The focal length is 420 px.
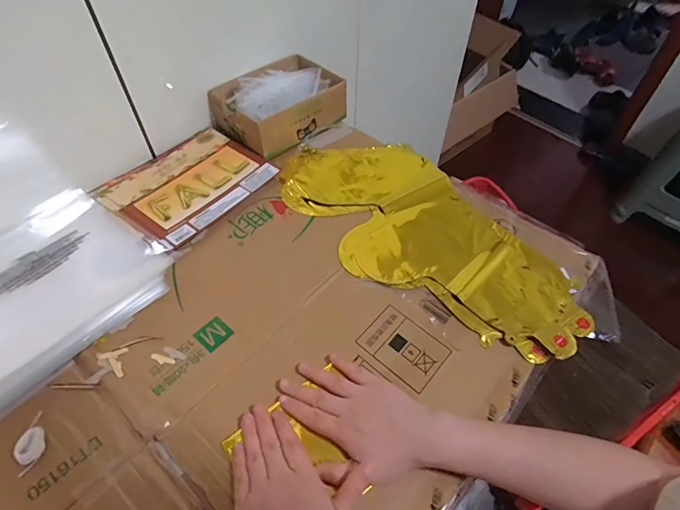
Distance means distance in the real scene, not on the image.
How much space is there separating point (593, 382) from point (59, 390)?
0.757 metres

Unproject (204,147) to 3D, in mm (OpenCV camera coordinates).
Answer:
(-210, -168, 662)

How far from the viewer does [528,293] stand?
509 mm

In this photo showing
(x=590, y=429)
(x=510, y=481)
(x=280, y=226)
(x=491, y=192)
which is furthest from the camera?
(x=491, y=192)

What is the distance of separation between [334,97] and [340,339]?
0.401 m

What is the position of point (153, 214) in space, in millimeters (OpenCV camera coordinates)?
(-248, -54, 570)

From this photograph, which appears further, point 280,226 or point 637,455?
point 280,226

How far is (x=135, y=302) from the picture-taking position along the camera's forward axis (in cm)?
49.8

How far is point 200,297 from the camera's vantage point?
1.655 feet

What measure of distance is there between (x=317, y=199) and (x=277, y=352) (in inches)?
9.73

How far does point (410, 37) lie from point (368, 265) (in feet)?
3.096

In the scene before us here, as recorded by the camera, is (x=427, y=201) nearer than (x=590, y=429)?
Yes

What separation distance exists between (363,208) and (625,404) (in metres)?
0.544

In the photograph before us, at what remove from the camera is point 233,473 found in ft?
1.254

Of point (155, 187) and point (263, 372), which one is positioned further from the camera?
point (155, 187)

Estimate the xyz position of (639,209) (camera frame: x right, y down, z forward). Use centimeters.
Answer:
(132.9, -20.1, 177.9)

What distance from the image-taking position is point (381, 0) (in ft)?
3.750

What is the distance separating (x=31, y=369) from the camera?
17.41 inches

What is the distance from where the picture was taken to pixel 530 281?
0.521m

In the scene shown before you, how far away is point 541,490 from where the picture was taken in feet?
1.152

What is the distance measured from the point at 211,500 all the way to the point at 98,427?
0.443 ft

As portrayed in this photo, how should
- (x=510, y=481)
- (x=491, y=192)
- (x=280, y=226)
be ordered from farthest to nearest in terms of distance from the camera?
(x=491, y=192)
(x=280, y=226)
(x=510, y=481)

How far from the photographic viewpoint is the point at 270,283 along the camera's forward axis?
0.518 m
